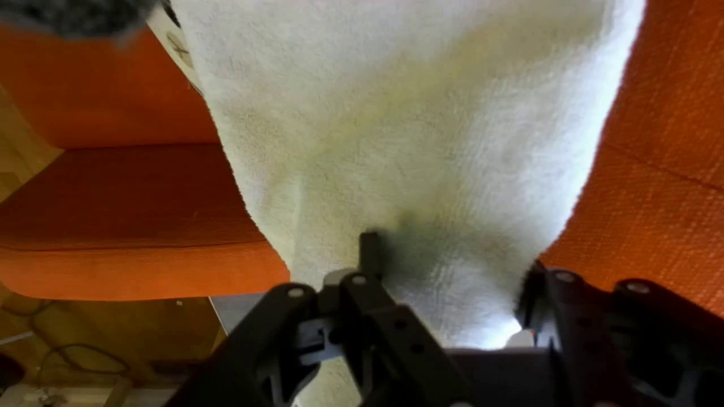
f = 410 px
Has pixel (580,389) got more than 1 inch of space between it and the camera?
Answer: Yes
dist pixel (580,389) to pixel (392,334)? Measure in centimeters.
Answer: 3.7 centimeters
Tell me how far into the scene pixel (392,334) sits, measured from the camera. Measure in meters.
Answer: 0.092 meters
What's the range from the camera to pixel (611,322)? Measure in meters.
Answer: 0.114 meters
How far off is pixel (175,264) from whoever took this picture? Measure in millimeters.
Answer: 462 millimeters
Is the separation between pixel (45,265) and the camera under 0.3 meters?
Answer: No
